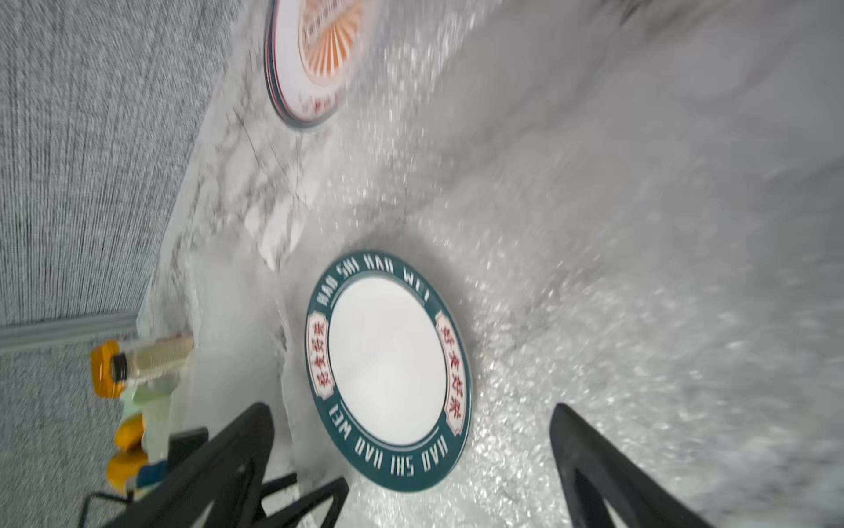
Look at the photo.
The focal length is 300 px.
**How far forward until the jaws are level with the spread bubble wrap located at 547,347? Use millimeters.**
77

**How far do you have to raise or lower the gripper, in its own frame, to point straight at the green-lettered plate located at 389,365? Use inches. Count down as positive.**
4.1

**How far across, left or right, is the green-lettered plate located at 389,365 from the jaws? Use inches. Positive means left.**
0.8

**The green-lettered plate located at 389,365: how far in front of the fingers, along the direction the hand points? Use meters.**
0.128

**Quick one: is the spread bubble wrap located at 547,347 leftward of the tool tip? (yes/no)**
No.

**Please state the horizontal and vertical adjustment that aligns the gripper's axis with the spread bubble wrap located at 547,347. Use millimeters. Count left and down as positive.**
[-81, 38]

